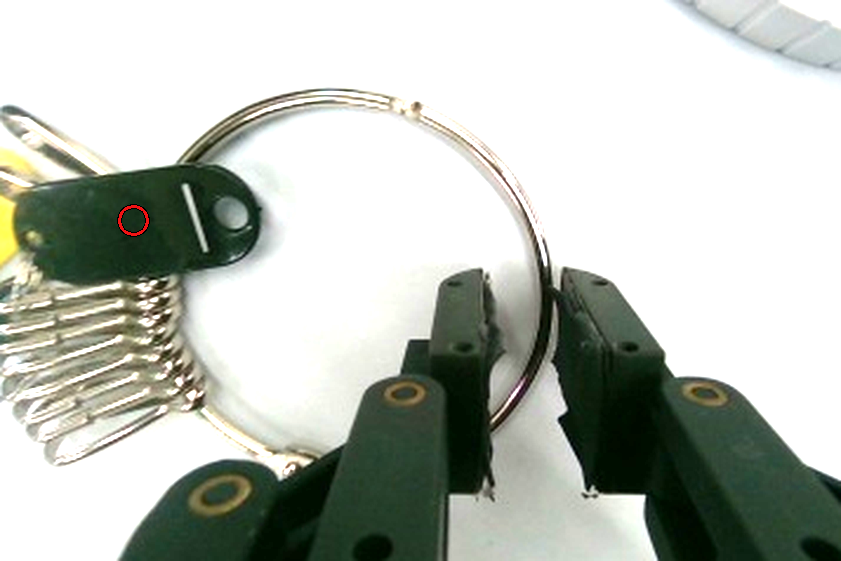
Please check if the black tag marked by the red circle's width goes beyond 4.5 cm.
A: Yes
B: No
B
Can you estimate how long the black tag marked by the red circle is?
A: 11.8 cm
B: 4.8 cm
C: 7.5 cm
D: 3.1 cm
B
